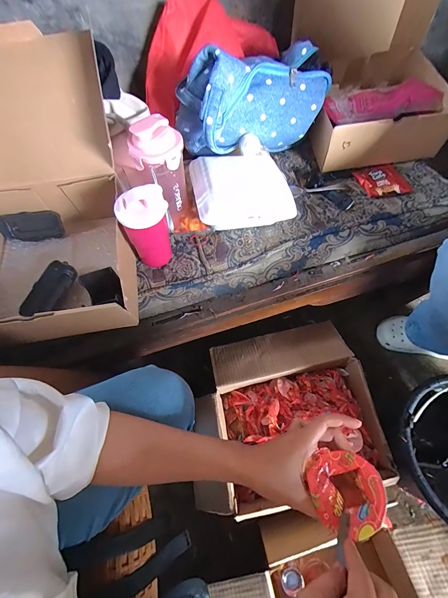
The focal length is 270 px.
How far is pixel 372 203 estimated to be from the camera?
0.570 metres

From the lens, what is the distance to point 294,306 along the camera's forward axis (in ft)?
1.993

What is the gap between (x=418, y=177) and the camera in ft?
1.964

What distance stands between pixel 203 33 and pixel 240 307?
0.576 meters

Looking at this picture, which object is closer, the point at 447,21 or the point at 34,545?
the point at 34,545

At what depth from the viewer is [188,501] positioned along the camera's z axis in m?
0.617

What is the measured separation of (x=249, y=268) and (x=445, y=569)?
2.032ft

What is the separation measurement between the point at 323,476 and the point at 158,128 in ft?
1.673

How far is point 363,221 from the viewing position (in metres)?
0.548

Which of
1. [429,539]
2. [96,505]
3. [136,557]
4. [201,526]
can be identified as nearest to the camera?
[96,505]

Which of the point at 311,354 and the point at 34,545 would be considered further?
the point at 311,354

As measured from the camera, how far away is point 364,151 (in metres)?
0.593

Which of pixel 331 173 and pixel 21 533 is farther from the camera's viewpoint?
pixel 331 173

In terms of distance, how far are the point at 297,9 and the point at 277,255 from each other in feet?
1.963

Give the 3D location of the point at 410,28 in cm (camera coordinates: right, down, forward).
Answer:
(46.9, -68.0, 69.0)

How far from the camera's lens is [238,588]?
50.5 centimetres

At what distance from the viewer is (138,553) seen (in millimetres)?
380

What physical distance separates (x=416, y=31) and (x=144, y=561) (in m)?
1.236

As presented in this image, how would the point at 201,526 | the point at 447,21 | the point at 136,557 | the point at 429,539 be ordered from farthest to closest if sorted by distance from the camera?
the point at 447,21, the point at 201,526, the point at 429,539, the point at 136,557

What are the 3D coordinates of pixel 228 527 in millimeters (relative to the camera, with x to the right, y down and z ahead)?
(10, 517, 622)

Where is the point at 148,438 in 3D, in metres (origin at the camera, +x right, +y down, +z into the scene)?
(-0.084, 0.155, 0.305)

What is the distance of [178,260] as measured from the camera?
537 millimetres

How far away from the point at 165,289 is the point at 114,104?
38.9 centimetres
